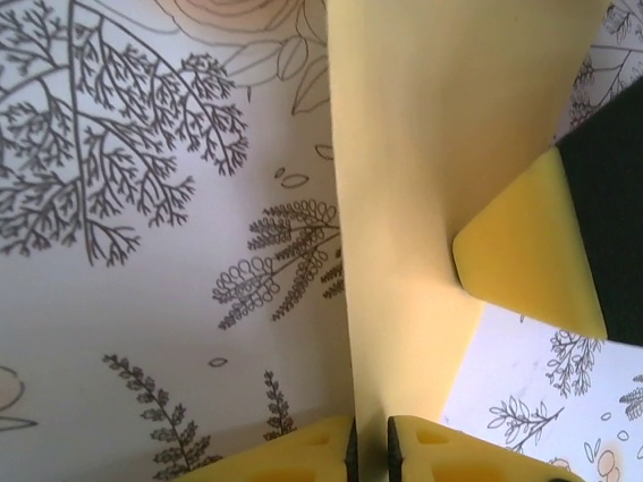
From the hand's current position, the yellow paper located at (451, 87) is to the right.
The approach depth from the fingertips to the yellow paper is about 5 cm.
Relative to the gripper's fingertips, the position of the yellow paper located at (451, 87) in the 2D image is higher.
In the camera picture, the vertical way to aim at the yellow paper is up.
